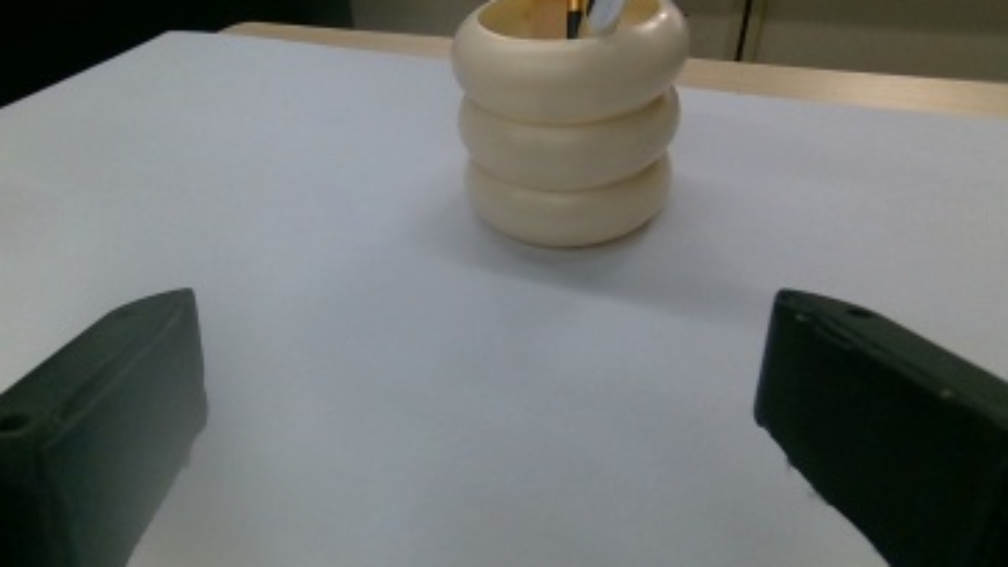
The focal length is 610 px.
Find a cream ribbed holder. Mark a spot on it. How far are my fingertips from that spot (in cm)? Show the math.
Where the fingertips would meet: pixel (474, 307), depth ≈ 11.2 cm
Cream ribbed holder: pixel (568, 110), depth ≈ 24.2 cm
Ahead = object depth - fingertip depth = 24.2 - 11.2 = 13.0 cm
Right of the fingertips ≈ 4.8 cm
Down from the fingertips ≈ -7.1 cm
Distance = √(ahead² + right² + down²) = √(13.0² + 4.8² + (-7.1)²) = 15.6 cm
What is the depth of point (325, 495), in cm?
20.9
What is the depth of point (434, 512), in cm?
19.9
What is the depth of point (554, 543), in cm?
18.5
